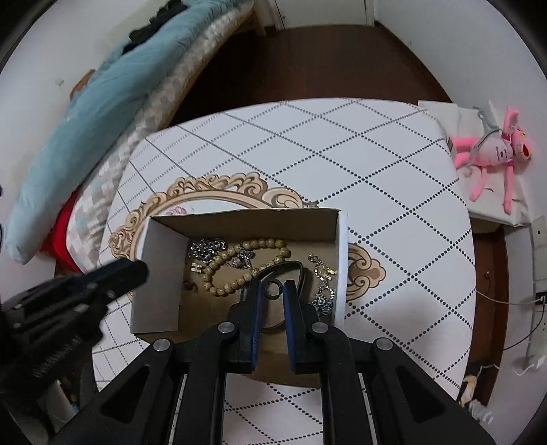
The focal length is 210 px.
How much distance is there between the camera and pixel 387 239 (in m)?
0.184

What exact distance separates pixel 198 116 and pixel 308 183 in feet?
3.631

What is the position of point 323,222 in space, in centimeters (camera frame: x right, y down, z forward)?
(3.9, -0.8, 15.6)

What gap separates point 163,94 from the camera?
44.4cm

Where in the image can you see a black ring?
(274, 289)

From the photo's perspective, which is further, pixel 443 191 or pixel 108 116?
pixel 108 116

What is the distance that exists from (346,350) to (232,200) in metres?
0.212

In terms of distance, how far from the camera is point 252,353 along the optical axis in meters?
0.067

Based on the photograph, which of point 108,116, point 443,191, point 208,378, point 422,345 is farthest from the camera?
point 108,116

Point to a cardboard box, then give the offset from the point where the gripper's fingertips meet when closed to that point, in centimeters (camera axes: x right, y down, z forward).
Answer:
(161, 267), offset (-11.5, -0.1, 6.6)

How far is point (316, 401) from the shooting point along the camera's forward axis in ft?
0.504

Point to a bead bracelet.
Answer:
[239, 267]

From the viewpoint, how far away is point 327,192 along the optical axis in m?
0.215

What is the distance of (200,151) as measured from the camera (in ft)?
0.947

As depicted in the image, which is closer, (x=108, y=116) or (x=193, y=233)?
(x=193, y=233)

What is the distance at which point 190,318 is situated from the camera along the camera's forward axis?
211mm

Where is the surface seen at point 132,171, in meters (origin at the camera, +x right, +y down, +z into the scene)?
(-0.272, -0.119, 0.334)

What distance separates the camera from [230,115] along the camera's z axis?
298 mm

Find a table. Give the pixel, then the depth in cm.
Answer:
(393,205), 19.1 cm

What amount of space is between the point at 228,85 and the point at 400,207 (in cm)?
130.5

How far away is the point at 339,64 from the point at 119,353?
4.930 ft
